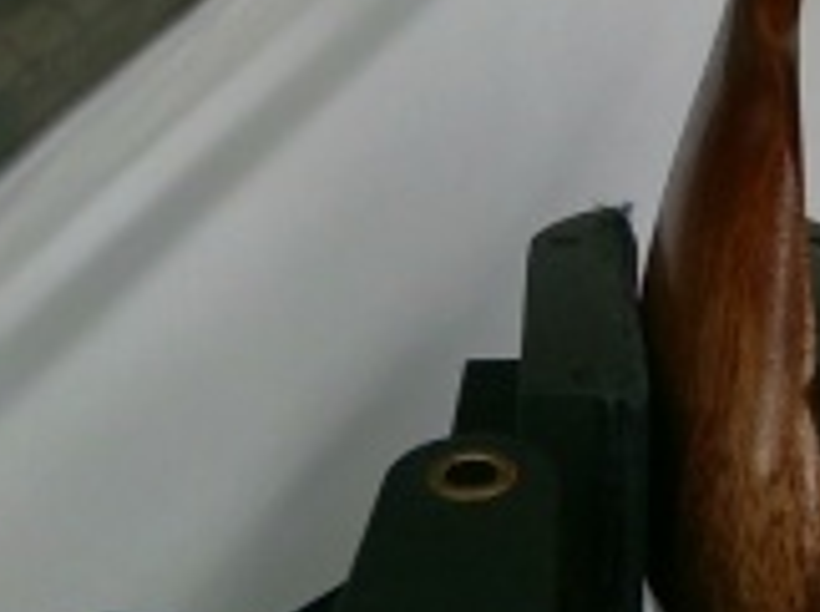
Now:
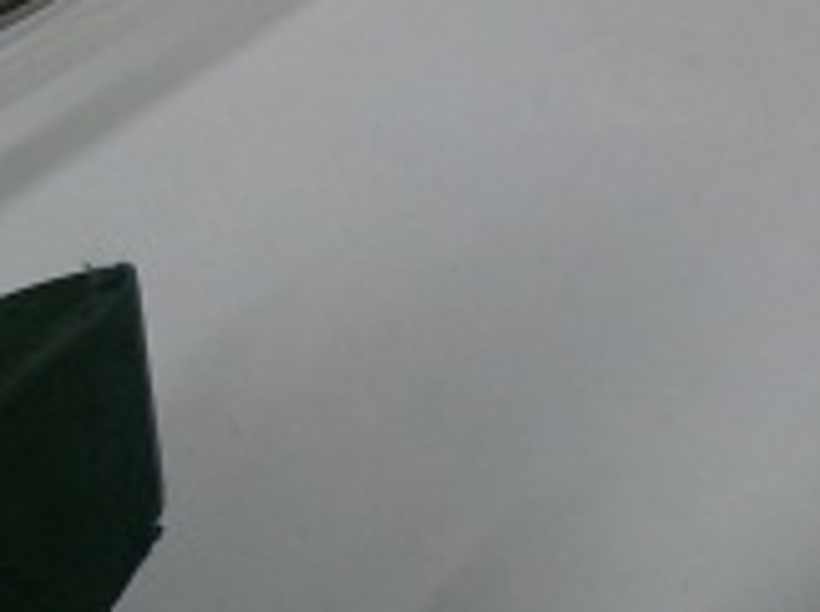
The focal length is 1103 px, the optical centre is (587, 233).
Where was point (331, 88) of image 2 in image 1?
[546, 13]
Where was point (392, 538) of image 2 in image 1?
hidden
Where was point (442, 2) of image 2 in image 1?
out of view
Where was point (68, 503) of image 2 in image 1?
on the gripper
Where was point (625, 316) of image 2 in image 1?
out of view
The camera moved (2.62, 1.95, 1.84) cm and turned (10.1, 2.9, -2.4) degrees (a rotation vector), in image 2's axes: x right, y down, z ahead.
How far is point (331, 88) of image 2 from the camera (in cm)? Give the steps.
Same point in image 1: (546, 13)
Lens distortion: small
Without the rotation = (546, 13) rotated by (-10.1, -2.9, 2.4) degrees = (496, 207)
Shift in x = 496 − 331 = 165 px
Pixels from centre = 496 − 587 = -91 px
Depth = (focal length × move right − pixels from centre × move ahead) / shift = (1103 × 2.62 − (-91) × 1.84) / 165 = (2889.86 − (-167.44)) / 165 = 3057.3 / 165 = 18.5 cm
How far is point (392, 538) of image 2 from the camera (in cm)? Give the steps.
Same point in image 1: hidden, so can't triangulate
Depth ≈ 13.6 cm
